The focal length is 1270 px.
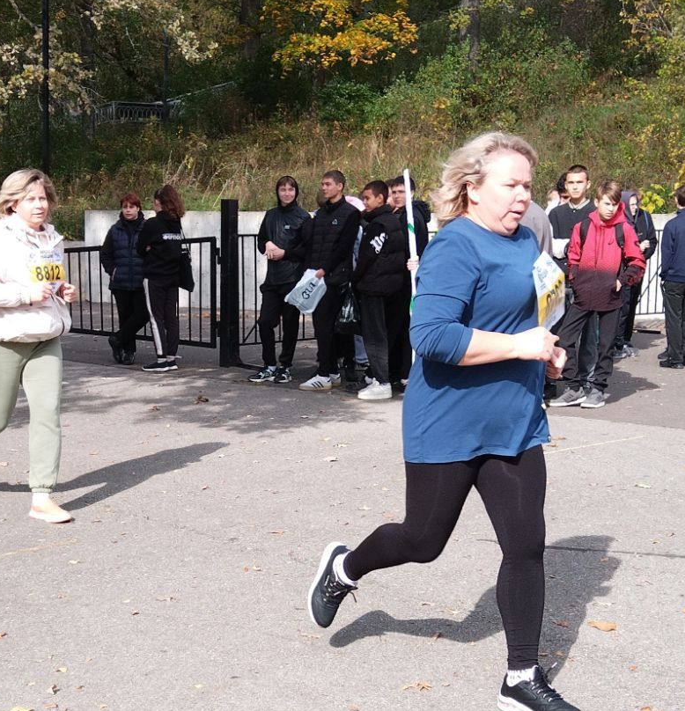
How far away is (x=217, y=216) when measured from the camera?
67.2 feet

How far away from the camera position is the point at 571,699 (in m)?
4.58

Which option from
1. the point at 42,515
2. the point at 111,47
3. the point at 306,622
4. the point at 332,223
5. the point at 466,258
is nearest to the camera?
the point at 466,258

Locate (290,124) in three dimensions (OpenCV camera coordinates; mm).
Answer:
(-1227, -5503, 30045)

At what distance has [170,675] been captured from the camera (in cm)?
474

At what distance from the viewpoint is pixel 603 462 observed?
28.0 feet

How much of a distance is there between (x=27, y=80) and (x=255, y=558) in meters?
19.3

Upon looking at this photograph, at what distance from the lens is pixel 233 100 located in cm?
3160

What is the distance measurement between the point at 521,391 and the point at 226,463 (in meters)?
4.30

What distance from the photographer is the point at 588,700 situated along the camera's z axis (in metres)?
4.58

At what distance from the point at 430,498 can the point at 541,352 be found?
0.71m

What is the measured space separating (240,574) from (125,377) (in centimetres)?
631

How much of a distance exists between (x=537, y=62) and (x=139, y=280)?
19484 millimetres

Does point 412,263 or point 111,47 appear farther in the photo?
point 111,47

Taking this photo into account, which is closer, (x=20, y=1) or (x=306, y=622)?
(x=306, y=622)

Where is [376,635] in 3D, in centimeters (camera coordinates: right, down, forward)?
(14, 114, 521)

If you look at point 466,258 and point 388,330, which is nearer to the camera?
point 466,258

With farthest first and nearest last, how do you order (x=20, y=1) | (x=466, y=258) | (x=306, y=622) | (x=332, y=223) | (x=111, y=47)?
(x=111, y=47)
(x=20, y=1)
(x=332, y=223)
(x=306, y=622)
(x=466, y=258)

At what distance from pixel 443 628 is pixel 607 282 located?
5.90 metres

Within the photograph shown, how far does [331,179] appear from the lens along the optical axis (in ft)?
35.9

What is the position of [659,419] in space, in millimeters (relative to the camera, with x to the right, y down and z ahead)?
(2542, 511, 10320)

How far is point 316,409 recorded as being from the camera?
34.2 ft

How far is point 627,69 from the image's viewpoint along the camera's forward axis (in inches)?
1233
